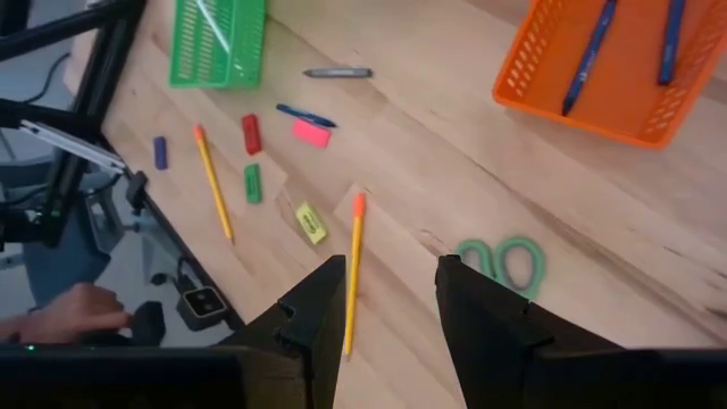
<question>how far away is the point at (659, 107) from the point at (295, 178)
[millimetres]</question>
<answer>~341 millimetres</answer>
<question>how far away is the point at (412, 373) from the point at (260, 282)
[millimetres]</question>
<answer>~217 millimetres</answer>
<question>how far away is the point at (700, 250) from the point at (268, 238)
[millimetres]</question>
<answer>~407 millimetres</answer>
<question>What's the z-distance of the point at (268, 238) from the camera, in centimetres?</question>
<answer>~45.8 centimetres</answer>
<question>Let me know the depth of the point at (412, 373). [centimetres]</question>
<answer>~36.3 centimetres</answer>
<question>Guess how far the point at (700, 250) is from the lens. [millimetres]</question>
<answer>~256 millimetres</answer>
